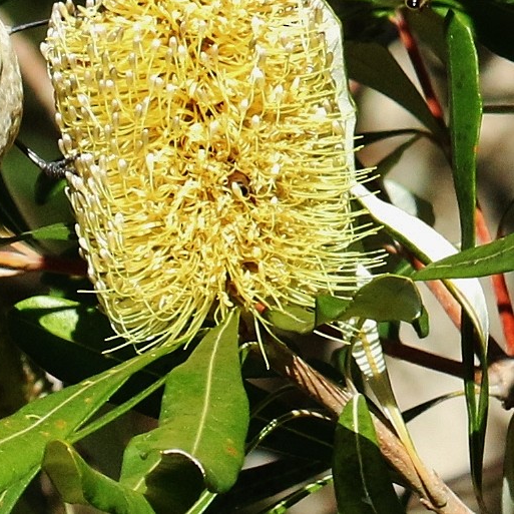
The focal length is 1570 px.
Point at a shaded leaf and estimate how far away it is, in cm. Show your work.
Position in the image: (464, 119)
Edge pixels: (458, 13), (468, 245)
Apparent span = √((468 - 458)² + (245 - 13)²) = 232 px
Actual span ≈ 7.3 cm
Depth = focal length × actual span / apparent span = 1570 × 7.3 / 232 = 49.4 cm
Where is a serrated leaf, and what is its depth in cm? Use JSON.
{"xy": [19, 439], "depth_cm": 45.5}
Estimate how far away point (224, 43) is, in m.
0.51
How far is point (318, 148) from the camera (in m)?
0.52
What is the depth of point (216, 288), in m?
0.51
